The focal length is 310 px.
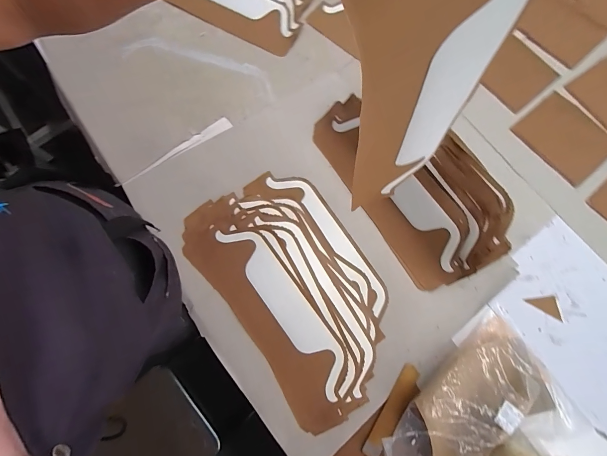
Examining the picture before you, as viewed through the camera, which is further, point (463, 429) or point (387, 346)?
point (387, 346)

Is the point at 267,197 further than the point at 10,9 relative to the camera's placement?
Yes

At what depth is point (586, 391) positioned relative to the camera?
572mm

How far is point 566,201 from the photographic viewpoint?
0.659 m

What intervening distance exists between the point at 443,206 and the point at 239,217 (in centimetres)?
39.0

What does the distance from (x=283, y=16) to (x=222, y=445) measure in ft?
3.673

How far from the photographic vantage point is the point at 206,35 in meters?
0.768

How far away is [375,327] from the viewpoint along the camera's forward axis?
0.602m

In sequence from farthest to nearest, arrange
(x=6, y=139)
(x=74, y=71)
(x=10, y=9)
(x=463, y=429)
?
(x=6, y=139) > (x=74, y=71) > (x=463, y=429) > (x=10, y=9)

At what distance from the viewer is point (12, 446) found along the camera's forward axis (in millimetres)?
201

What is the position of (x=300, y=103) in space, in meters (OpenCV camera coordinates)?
(-0.007, -0.279, 0.707)

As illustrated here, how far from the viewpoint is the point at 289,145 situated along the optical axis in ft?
2.228

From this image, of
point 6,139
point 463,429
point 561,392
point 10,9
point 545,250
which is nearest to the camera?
point 10,9

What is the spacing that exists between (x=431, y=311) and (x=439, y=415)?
17.7 cm

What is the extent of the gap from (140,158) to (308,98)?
452 millimetres

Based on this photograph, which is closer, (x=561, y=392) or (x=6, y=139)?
(x=561, y=392)

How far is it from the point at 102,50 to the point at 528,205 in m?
1.013

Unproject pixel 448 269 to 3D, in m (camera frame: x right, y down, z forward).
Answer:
(0.277, 0.078, 0.600)

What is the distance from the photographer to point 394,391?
23.06 inches

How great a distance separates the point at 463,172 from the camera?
57.9 centimetres

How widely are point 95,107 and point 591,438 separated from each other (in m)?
1.222

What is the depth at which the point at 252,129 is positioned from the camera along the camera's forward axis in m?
0.694

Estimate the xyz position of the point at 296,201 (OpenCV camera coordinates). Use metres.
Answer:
(-0.014, -0.057, 0.671)
